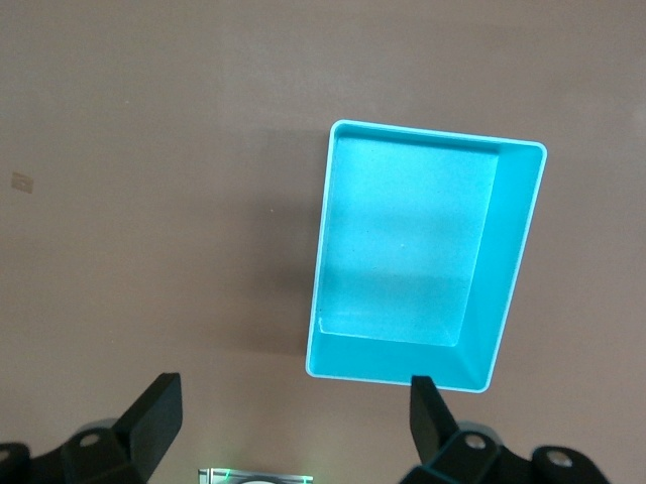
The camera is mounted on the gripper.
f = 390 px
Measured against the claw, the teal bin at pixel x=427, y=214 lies right.
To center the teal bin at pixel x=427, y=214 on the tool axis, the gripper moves 158 mm to the right and 56 mm up.
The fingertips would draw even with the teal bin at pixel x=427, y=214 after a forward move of 392 mm.
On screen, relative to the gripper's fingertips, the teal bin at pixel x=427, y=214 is higher.
